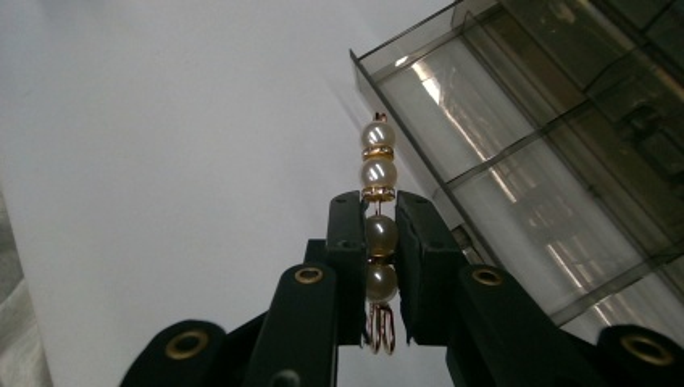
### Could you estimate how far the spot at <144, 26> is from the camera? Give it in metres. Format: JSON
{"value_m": 0.231}

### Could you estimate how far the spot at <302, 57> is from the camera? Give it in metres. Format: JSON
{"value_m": 0.208}

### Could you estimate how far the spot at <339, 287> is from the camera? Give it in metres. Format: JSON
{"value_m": 0.073}

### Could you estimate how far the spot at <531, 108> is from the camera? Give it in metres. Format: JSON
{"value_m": 0.179}

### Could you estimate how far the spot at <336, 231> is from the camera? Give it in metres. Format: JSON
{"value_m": 0.079}

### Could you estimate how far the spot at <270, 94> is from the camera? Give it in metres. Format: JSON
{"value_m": 0.204}

